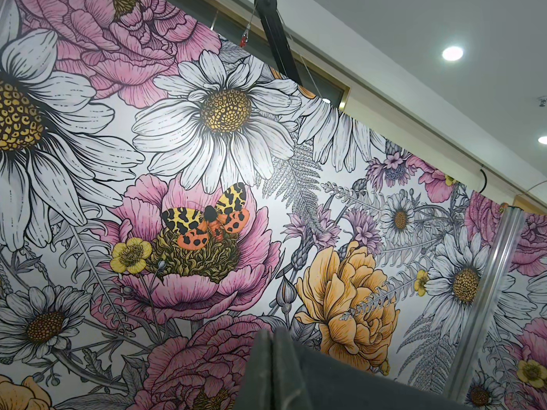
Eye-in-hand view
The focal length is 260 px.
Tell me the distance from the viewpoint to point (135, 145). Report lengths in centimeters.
About 42.2 cm
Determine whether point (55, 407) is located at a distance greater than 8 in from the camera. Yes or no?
Yes
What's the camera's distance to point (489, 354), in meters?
About 0.770 m
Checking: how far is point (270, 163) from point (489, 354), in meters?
About 0.831 m
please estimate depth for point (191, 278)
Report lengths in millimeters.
About 489 mm
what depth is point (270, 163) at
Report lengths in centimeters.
About 51.7 cm
